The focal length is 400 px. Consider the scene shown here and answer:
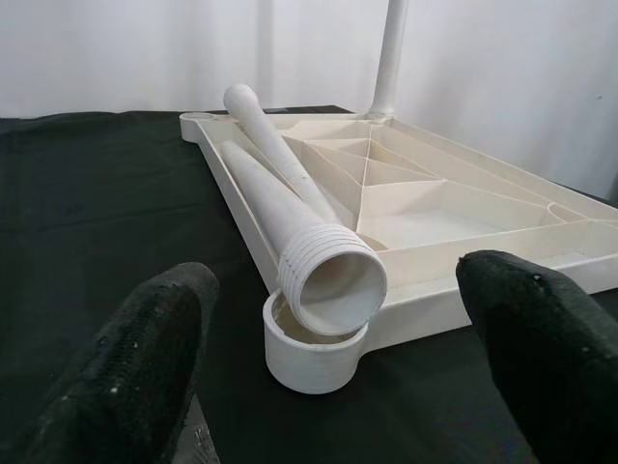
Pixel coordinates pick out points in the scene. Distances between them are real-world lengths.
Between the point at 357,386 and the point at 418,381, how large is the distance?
3.4 centimetres

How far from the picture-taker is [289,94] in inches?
31.31

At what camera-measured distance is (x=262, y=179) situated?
305 mm

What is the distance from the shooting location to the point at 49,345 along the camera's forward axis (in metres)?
0.214

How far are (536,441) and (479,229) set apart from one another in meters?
0.308

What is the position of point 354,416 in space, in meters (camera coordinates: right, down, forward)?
(0.020, 0.088, 0.187)

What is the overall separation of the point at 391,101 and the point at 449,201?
0.296 m

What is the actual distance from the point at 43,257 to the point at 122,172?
175 millimetres

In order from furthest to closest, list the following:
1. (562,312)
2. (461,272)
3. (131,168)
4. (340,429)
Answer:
(131,168) > (340,429) > (461,272) > (562,312)

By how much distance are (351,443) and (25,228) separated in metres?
0.303

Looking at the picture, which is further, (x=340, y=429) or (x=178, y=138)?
(x=178, y=138)

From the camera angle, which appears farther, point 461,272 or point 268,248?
point 268,248

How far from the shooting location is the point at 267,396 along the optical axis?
0.192 meters

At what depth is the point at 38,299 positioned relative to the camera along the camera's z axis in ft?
0.805

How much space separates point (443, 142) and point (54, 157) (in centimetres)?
47.9

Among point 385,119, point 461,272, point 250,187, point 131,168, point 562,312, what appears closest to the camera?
point 562,312

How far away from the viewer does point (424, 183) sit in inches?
14.95

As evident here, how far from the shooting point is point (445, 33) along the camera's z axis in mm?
879

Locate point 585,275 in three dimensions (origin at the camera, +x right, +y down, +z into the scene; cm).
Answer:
(18.2, 2.9, 26.0)

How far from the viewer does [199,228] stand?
33.7 cm

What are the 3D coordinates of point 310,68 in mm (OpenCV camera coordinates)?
(-3, -330, 792)

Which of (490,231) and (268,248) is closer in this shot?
(268,248)

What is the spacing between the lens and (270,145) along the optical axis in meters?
0.404
